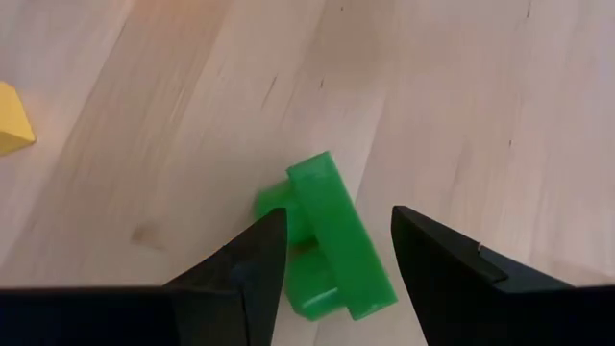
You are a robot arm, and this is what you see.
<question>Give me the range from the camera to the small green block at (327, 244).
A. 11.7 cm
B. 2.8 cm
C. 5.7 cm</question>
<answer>A</answer>
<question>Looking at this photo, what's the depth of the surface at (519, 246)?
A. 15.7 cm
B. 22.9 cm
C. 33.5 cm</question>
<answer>A</answer>
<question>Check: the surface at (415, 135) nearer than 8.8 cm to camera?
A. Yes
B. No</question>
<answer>B</answer>
